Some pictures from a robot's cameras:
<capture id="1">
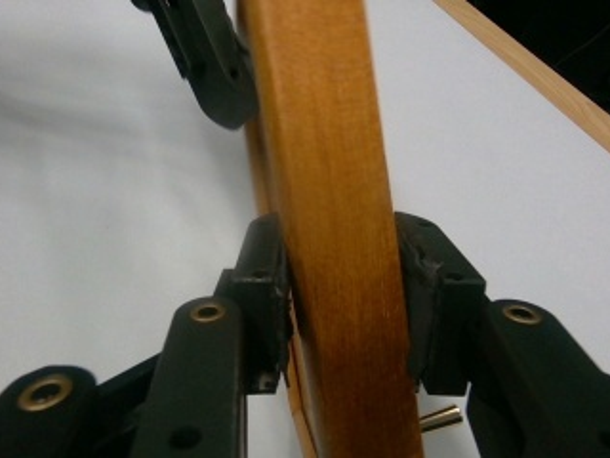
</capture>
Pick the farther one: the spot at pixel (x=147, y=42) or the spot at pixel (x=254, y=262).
the spot at pixel (x=147, y=42)
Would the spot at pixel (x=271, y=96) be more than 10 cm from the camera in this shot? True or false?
false
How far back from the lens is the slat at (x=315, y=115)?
8.1 cm
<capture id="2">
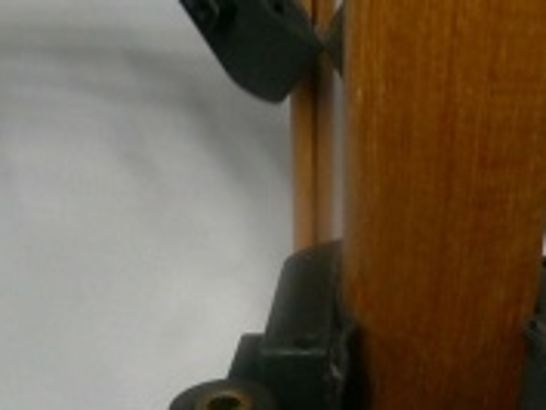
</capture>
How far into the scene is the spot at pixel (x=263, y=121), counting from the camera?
31.7 cm
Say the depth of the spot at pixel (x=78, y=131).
31.4 cm
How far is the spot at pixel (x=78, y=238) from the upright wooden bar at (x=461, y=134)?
22.5 cm
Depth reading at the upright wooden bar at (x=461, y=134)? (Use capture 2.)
6.9 cm
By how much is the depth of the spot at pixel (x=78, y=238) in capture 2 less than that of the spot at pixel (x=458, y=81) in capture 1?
14.6 cm
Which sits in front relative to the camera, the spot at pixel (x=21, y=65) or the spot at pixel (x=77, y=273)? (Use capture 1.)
the spot at pixel (x=77, y=273)
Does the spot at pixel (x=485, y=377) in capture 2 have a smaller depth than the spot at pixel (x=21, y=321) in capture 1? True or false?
true
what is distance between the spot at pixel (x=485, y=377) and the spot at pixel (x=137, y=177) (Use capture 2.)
23.2 cm
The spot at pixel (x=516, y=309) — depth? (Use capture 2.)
7.7 cm
